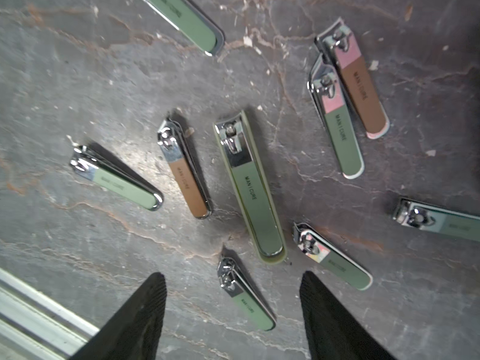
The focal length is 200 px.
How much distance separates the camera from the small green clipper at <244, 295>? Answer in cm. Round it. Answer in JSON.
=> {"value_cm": 12}
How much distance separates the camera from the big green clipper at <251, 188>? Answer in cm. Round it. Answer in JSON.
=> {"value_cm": 11}
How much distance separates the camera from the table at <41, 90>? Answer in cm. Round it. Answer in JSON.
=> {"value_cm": 12}
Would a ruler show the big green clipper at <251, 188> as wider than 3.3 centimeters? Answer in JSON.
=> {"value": false}
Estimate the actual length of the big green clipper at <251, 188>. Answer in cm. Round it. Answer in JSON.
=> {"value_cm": 8}
